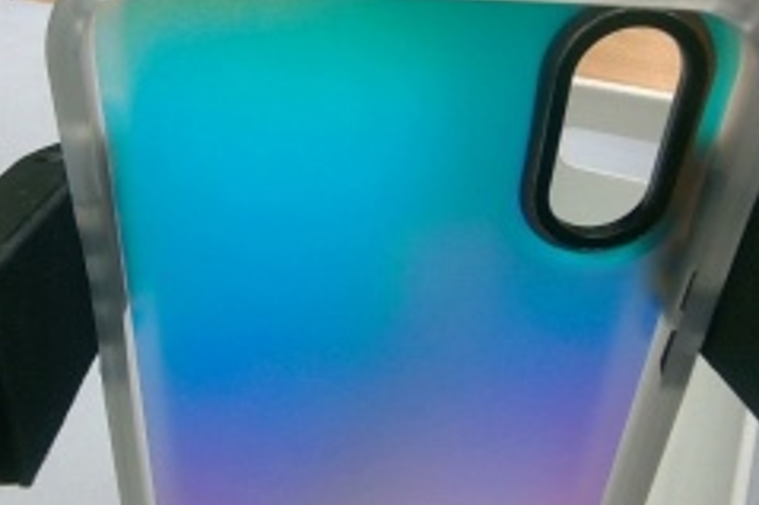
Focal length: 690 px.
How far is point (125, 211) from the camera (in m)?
0.084
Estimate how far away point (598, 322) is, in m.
0.088
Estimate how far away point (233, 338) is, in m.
0.091
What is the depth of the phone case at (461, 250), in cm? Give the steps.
Physical span ≈ 7.9 cm
Edge pixels: (84, 250), (735, 250)
Apparent span = 735 - 84 = 651 px
Depth = focal length · physical span / apparent span = 690 · 7.9 / 651 = 8.4 cm
